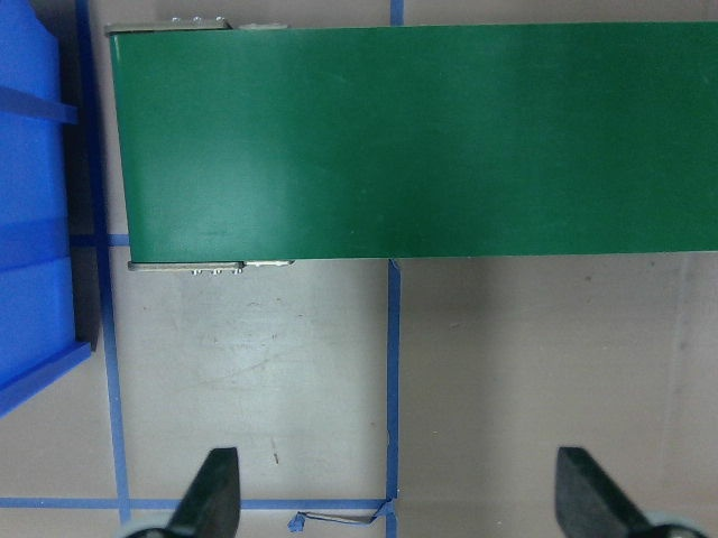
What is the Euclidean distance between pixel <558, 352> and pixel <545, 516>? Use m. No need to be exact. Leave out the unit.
0.15

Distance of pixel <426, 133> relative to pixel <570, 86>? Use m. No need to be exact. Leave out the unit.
0.10

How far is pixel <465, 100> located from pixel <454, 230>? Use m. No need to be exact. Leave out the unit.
0.09

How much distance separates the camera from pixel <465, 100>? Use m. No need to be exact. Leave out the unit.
0.34

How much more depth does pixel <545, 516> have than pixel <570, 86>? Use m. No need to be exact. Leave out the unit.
0.13

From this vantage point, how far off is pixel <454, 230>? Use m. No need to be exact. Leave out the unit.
0.35

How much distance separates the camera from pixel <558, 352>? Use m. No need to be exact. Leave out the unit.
0.44

